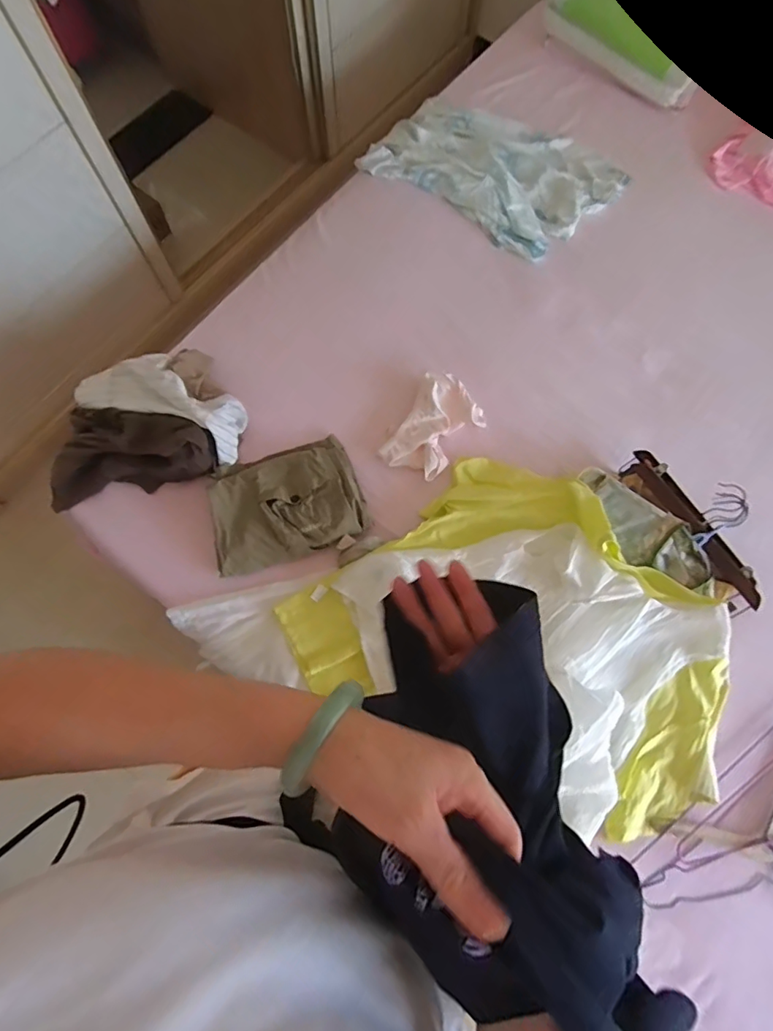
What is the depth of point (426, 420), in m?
0.96
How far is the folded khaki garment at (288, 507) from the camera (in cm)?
91.4
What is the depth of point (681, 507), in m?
0.87
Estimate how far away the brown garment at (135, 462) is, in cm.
95.3
